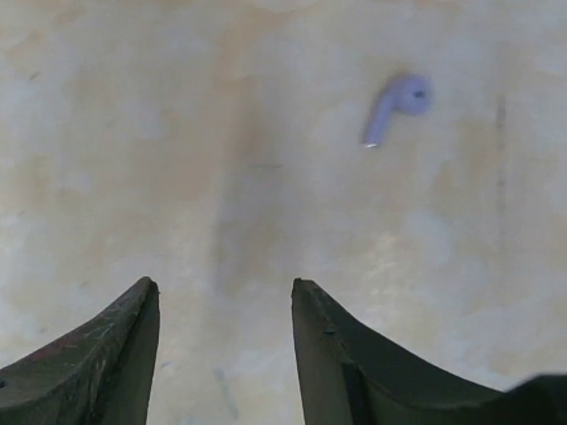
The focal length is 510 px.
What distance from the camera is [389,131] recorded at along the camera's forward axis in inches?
8.22

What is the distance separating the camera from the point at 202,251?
212 millimetres

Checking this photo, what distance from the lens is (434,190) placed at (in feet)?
0.69

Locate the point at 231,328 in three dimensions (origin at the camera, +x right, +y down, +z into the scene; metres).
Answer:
(-0.022, 0.050, 0.215)

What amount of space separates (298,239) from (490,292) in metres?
0.08

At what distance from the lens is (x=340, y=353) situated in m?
0.09

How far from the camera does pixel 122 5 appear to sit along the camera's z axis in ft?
0.66

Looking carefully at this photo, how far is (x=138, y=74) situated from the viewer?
0.671 ft

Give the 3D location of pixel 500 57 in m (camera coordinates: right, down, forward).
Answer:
(0.085, -0.061, 0.207)

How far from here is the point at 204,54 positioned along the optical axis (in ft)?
0.67

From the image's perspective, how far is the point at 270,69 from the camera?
0.674 ft

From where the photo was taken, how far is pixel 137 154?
0.681 feet

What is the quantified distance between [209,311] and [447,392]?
0.15 meters

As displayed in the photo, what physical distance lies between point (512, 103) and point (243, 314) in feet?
0.45

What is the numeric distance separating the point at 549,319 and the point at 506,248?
3.5cm

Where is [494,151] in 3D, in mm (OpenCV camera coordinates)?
(84, -24, 210)

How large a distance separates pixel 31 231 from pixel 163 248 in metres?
0.06

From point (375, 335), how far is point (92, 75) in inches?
6.42
